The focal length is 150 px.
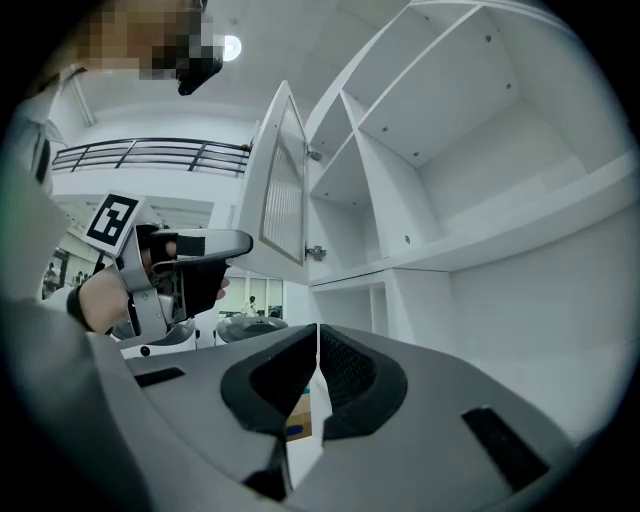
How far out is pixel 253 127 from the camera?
7.994ft

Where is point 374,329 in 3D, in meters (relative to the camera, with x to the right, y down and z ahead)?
(0.180, 0.256, 0.464)

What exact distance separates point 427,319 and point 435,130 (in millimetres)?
420

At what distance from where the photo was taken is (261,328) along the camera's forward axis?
813 mm

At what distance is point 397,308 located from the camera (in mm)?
179

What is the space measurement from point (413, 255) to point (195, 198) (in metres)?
2.18

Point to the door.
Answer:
(276, 190)

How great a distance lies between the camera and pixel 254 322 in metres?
0.83

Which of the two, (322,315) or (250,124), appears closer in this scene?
(322,315)

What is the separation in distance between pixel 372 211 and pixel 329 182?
0.20 meters

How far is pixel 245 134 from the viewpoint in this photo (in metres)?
2.30

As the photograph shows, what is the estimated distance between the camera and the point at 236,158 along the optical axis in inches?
82.61

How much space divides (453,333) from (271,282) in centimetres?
675.3

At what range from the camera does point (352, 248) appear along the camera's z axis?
53.8 cm

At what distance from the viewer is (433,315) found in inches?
8.52

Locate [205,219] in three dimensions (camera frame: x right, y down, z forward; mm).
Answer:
(-1962, -583, 2169)

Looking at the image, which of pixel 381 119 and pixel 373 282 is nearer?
pixel 373 282

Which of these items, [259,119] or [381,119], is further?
[259,119]
